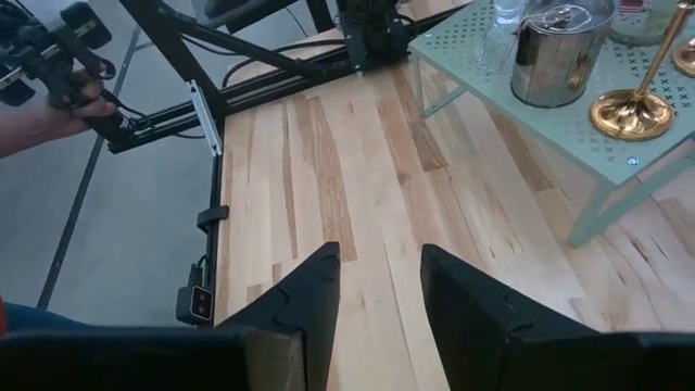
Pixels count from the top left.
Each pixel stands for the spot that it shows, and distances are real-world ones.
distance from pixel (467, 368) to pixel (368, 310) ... 41.3 centimetres
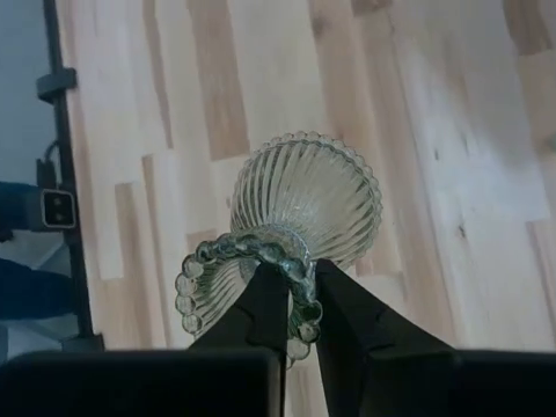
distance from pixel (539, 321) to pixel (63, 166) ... 53.5 centimetres
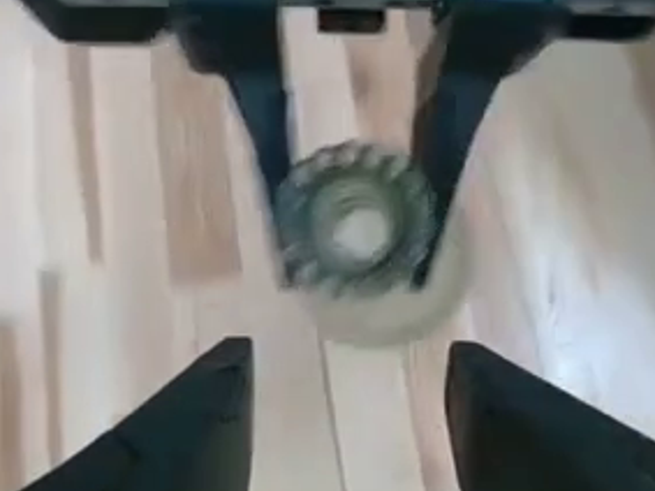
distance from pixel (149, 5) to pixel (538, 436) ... 16.6 centimetres
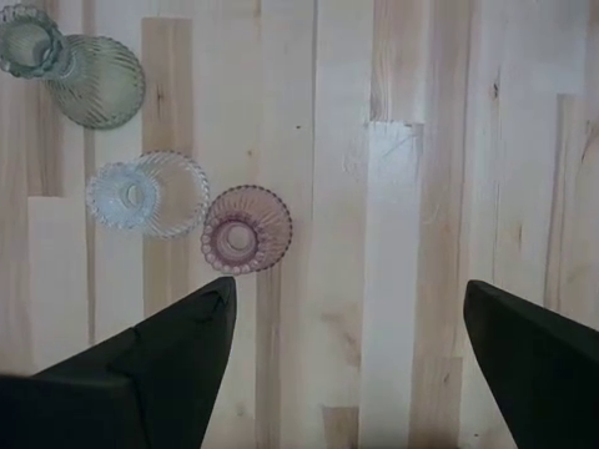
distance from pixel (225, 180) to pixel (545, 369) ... 27.5 centimetres
